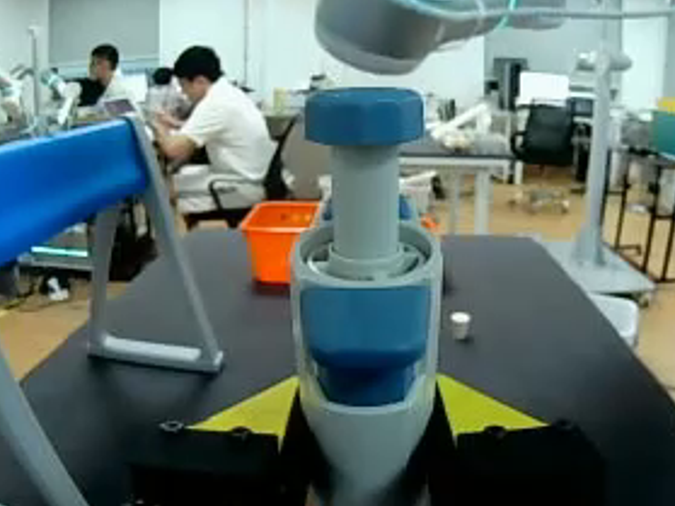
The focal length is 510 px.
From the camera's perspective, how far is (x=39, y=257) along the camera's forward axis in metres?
2.58

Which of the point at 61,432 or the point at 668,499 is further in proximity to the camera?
the point at 61,432

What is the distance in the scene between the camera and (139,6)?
207.38 inches

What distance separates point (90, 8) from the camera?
5.30m

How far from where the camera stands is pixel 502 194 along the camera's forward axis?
4.71 metres

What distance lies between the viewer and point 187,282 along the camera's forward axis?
20.21 inches

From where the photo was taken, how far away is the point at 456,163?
78.42 inches

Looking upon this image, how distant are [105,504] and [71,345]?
0.910ft

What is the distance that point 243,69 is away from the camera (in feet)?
17.72

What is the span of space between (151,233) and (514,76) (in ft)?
13.09

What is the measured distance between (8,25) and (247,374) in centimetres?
630.8

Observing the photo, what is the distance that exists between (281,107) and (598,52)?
269.6cm

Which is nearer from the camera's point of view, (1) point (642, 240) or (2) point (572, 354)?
(2) point (572, 354)

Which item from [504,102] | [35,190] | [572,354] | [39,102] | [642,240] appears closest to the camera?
[35,190]

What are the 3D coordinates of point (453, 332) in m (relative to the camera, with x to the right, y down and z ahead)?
(0.140, 0.099, 0.611)

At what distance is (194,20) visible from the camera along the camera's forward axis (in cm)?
527.6

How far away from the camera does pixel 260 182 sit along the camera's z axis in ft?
8.33

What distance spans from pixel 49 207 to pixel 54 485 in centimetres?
18.5

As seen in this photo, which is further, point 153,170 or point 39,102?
point 39,102

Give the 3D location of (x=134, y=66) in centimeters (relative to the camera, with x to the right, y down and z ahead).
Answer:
(-245.1, -214.7, 549.1)

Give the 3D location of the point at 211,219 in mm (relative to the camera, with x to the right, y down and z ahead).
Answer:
(-636, -162, 2547)

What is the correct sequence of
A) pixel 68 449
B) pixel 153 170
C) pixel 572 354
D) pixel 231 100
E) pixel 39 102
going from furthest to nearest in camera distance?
1. pixel 39 102
2. pixel 231 100
3. pixel 572 354
4. pixel 153 170
5. pixel 68 449

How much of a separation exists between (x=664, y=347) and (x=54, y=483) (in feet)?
7.66
